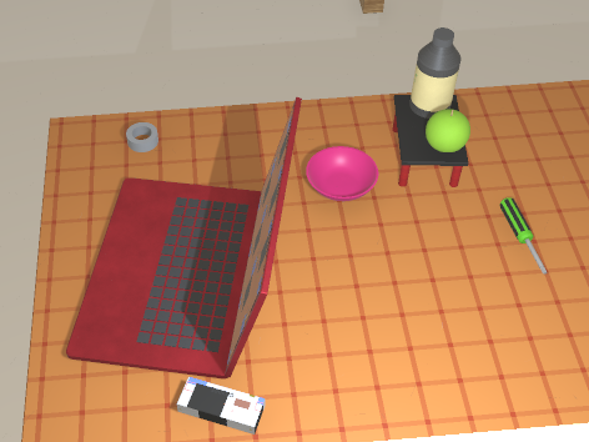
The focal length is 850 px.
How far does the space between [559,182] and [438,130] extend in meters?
0.233

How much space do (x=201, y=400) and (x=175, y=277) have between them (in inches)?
8.09

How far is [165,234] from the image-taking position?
1.243m

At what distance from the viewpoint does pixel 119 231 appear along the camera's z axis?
48.96 inches

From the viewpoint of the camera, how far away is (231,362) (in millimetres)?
1065

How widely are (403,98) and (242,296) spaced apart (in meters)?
0.451

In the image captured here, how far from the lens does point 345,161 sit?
1.346 metres

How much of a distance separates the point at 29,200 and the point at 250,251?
4.517 ft

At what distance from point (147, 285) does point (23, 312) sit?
1088mm

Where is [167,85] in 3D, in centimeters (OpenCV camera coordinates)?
(-40.8, -43.5, 272.3)

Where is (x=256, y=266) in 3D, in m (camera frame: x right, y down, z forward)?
(-0.048, 0.057, 1.060)

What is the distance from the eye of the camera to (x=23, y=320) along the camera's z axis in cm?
212.6

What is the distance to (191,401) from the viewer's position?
1.054 m

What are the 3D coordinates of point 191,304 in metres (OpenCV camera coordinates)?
(-0.142, 0.115, 1.161)

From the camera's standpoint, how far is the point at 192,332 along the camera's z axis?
113.1cm

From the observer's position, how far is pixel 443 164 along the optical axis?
50.47 inches

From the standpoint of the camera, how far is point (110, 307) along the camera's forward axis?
3.789 feet

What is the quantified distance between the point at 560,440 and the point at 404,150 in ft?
1.998
